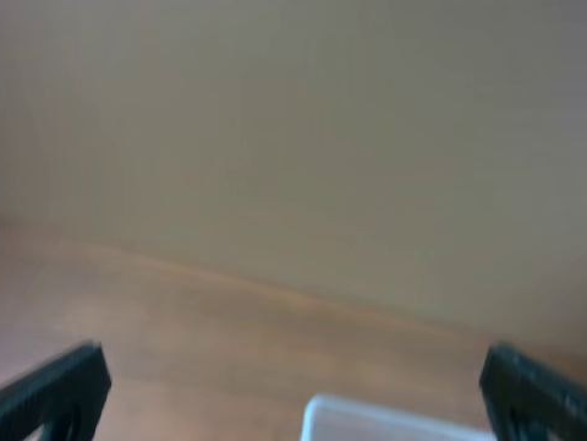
Between the spot at pixel (3, 81) and the spot at pixel (394, 331), the lens is nearest to the spot at pixel (3, 81).
The plain wall @ (334, 136) appears at a camera distance of 60.2 cm.
From the viewpoint of this photo, the spot at pixel (539, 357) is 77.1 cm away.
From the lens, the spot at pixel (100, 88) is about 58.0 cm away.
Looking through the camera, the spot at pixel (201, 113) is about 59.2 cm away.
Out of the spot at pixel (541, 327) and the spot at pixel (571, 203), the one further from the camera is the spot at pixel (541, 327).
Straight-line distance, the plain wall @ (334, 136) to the spot at pixel (571, 203): 41.0 cm.
As the crow flies, the spot at pixel (201, 113) to the spot at pixel (394, 331) is 49.7 cm.
